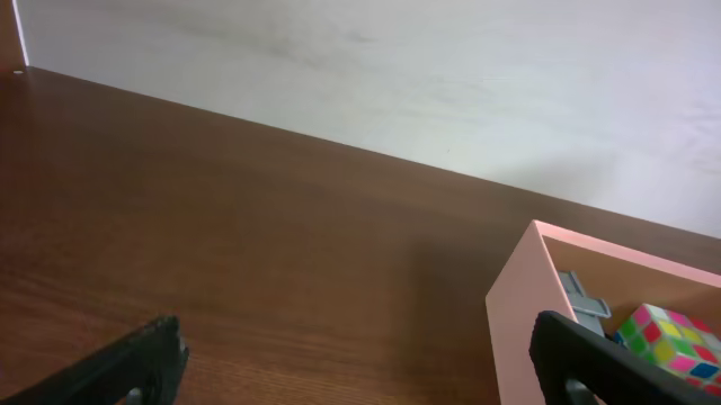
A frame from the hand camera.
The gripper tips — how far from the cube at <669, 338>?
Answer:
Roughly 31.8 centimeters.
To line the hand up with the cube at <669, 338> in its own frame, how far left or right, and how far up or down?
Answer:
Right: 24.3 centimeters; down: 15.0 centimeters.
